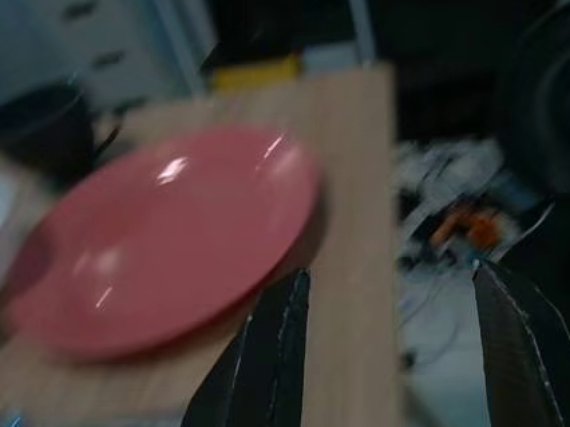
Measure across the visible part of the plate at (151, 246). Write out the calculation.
True span ≈ 21.9 cm
Edges: (7, 319), (316, 165)
Span in pixels = √((316 - 7)² + (319 - 165)²) = 345 px
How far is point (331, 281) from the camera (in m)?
0.328
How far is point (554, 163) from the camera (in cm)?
93.5
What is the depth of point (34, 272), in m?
0.366
